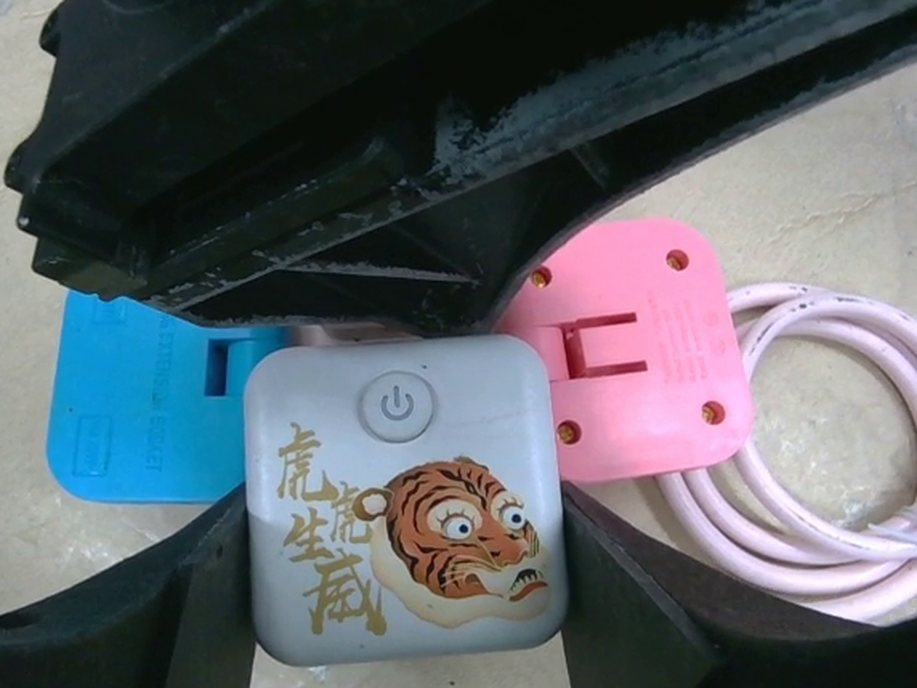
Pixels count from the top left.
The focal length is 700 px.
Query: To push the glossy tiger-printed white charger cube at (404,505) closer to the blue block at (145,417), which way in the camera image should the gripper shove it, left or right?
Result: left
Query: With pixel x growing to the right, is the x of the blue block at (145,417) minus the x of the glossy tiger-printed white charger cube at (404,505) negative or positive?
Result: negative
